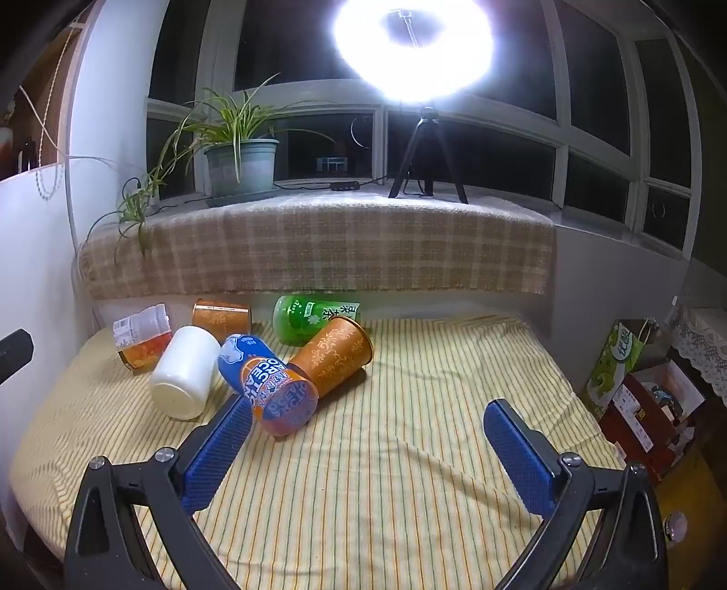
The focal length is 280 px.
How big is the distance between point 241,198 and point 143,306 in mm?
293

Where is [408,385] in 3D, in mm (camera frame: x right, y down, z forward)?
(53, 89, 331)

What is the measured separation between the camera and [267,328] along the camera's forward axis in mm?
439

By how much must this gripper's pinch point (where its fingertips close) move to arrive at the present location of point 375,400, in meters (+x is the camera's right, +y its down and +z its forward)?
(0.010, 0.063, 0.182)

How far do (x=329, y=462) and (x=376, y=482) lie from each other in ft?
0.161

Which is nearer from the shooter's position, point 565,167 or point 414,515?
point 414,515

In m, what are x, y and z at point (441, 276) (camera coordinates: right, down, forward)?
(0.118, -0.058, 0.423)

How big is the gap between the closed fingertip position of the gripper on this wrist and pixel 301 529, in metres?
0.156

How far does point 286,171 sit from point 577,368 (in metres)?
1.294

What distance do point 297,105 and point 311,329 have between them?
1046mm

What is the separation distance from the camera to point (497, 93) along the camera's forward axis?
2.848 feet

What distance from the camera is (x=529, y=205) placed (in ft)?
3.667

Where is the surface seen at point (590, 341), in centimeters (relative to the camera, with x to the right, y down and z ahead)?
(54.4, 6.8, 51.2)

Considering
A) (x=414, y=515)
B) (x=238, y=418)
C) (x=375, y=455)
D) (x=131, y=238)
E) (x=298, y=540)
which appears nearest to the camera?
(x=238, y=418)

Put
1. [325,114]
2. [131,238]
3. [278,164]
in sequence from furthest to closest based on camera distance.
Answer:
[278,164] → [325,114] → [131,238]

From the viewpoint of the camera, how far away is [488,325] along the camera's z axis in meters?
0.437

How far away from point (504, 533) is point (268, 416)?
0.238 meters

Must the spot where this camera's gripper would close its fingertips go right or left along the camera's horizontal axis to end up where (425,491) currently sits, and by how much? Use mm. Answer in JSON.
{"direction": "right", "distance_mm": 52}

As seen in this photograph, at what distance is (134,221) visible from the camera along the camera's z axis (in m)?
0.327

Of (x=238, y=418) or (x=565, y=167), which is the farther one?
(x=565, y=167)

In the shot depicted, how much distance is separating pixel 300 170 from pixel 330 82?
1.382 ft

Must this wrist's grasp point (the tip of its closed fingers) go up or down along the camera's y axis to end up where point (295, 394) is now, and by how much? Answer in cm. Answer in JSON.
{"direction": "down", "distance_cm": 4.0}

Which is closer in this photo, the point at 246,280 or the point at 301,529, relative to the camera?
the point at 301,529

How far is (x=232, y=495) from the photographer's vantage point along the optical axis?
19.1cm

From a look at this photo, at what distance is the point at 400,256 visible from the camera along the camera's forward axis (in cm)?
40.6

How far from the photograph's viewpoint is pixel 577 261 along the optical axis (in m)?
0.418

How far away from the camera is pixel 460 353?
37.6 centimetres
